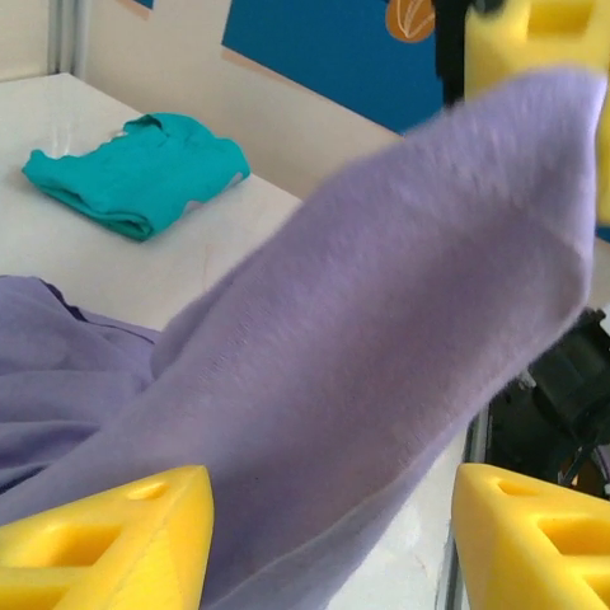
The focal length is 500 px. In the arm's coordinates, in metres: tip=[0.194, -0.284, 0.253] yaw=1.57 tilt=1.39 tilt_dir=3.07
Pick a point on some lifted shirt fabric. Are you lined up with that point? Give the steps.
Lifted shirt fabric: pixel (400, 291)
Going straight down, the gripper lands at: (320, 510)
Offset right in the image ≈ 0.000 m
Offset up in the image ≈ 0.017 m
Image right, in the arm's axes = (cos(yaw), sin(yaw)) = (cos(1.57), sin(1.57)) = (0.001, 1.000)
Image up, in the arm's axes = (-sin(yaw), cos(yaw)) = (-1.000, 0.001)
Move = offset right * image right + offset up * image up = 0.000 * (0.001, 1.000) + 0.017 * (-1.000, 0.001) = (-0.017, 0.000) m
Target = tip + move = (0.194, -0.284) + (-0.017, 0.000) = (0.177, -0.284) m
Length of the move = sqrt((-0.017)^2 + 0.000^2) = 0.017 m
Lined up (within 0.02 m)? 0.017 < 0.02, so yes
